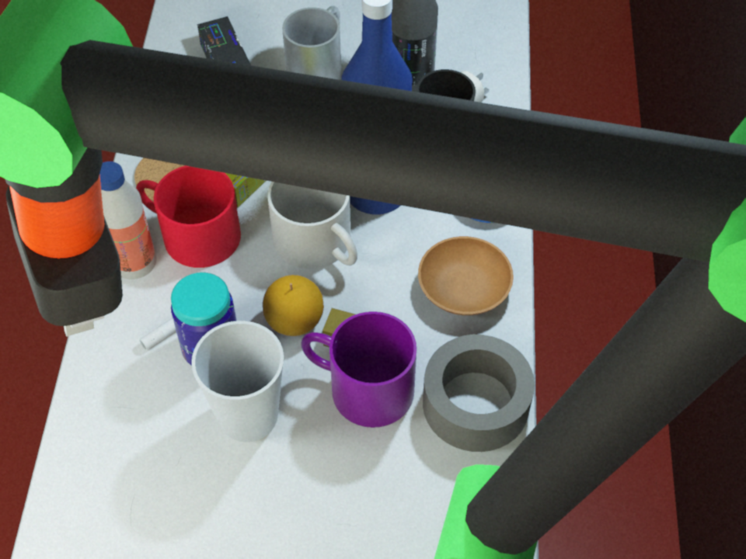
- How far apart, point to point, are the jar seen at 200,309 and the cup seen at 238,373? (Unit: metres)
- 0.08 m or so.
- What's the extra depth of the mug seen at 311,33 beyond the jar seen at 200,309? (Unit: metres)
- 0.31 m.
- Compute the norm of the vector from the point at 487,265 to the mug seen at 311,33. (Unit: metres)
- About 0.40 m.
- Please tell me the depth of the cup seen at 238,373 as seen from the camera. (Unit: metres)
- Approximately 1.20 m.
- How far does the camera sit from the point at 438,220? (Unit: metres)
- About 1.36 m.
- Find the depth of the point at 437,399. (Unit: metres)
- It's about 1.16 m away.
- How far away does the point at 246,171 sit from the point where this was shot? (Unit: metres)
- I'd say 0.60 m.
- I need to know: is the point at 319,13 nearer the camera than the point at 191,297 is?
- No.
